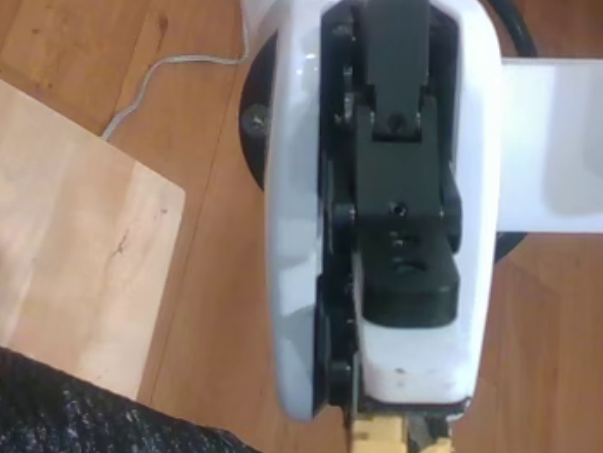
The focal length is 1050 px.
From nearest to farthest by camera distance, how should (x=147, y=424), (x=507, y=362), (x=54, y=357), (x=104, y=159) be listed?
(x=147, y=424), (x=54, y=357), (x=104, y=159), (x=507, y=362)

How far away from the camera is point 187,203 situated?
6.058ft

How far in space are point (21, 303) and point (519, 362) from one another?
1.76m

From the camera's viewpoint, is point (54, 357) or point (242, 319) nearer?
point (54, 357)

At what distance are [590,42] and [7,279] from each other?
8.462 feet

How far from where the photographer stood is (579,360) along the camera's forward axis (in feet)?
7.98

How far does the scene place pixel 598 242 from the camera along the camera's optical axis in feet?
8.78

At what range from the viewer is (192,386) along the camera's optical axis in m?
1.73

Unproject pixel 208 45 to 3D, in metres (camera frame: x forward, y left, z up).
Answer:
(2.023, 0.174, 0.339)

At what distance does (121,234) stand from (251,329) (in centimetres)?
114.2

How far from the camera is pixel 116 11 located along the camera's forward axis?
74.81 inches

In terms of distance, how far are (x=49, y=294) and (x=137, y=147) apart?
1.17 metres

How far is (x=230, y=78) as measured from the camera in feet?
6.62

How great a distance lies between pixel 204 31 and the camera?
202.8cm

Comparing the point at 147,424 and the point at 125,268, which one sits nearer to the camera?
the point at 147,424

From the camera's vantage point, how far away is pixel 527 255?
2426mm

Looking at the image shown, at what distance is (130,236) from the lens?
72.8 cm

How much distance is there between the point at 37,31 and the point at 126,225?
3.705 feet

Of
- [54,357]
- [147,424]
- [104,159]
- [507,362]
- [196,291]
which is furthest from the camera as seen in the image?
[507,362]

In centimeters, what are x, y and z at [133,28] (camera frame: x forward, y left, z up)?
(191.3, 29.4, 34.8)

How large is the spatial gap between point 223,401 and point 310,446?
0.20 metres

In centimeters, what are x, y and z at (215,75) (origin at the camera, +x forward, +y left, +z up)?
(199.2, 15.9, 28.0)

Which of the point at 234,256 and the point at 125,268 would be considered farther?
the point at 234,256
